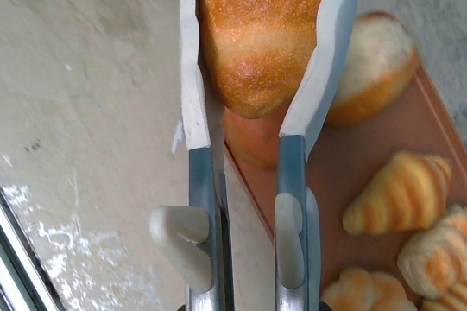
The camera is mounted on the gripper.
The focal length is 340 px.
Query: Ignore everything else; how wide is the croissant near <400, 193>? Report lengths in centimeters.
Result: A grasp on the croissant near <400, 193> requires a jaw opening of about 8.6 cm.
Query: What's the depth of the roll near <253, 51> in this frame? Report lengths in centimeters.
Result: The depth of the roll near <253, 51> is 10.3 cm.
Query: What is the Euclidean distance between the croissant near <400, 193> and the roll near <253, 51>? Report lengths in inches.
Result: As the crow flies, the croissant near <400, 193> to the roll near <253, 51> is 10.8 in.
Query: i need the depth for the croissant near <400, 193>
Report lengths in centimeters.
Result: The camera is separated from the croissant near <400, 193> by 33.2 cm.
